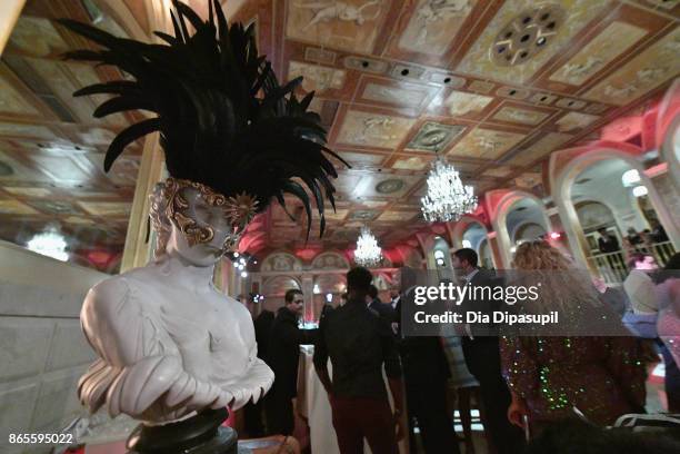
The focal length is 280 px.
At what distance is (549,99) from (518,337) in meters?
5.28

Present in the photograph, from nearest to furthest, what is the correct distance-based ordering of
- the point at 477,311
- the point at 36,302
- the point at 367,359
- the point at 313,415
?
1. the point at 36,302
2. the point at 367,359
3. the point at 477,311
4. the point at 313,415

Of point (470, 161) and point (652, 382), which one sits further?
point (470, 161)

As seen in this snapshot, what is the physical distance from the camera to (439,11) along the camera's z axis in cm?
336

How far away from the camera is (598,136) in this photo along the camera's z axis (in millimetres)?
6105

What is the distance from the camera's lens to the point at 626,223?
33.3 feet

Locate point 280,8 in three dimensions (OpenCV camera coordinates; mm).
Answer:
(-685, -2517, 3238)

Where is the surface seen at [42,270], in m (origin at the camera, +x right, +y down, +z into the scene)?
(-1.21, 0.18, 1.15)

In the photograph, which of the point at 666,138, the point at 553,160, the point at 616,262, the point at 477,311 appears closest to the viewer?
the point at 477,311

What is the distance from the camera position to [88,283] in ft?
4.81

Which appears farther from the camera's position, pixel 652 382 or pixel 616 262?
pixel 616 262

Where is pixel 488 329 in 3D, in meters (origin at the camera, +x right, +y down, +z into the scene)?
(1.13, 0.78, 2.14)

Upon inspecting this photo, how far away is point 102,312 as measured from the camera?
58cm

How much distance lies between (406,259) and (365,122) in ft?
34.7

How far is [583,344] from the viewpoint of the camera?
1367mm

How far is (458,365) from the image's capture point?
252cm

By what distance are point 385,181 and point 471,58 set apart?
4.30m

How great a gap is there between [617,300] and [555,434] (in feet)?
6.97

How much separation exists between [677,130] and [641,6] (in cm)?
313

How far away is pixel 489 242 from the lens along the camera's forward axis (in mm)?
9062

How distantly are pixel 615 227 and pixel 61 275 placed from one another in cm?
1488

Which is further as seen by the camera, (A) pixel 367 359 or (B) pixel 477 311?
(B) pixel 477 311

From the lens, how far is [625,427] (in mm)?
471
